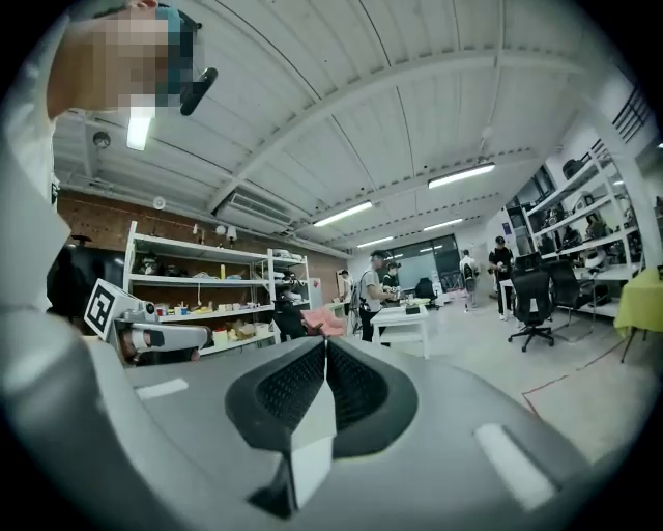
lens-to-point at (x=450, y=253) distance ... 15.4 feet.
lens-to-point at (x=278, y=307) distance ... 7.1 feet.
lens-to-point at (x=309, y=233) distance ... 15.8 feet.
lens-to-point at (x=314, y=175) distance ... 7.9 feet.
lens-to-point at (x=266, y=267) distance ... 10.0 feet.
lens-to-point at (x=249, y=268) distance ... 10.0 feet.
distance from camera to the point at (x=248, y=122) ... 4.2 feet.
